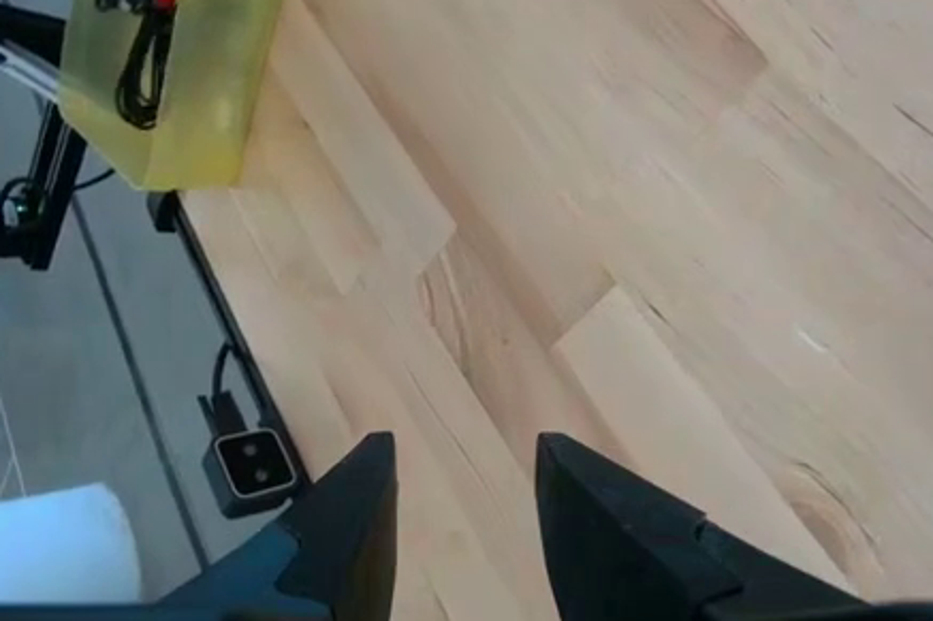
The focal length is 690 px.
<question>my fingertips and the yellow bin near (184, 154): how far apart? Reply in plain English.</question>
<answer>Distance from the claw tips to the yellow bin near (184, 154) is estimated at 40.5 centimetres.</answer>
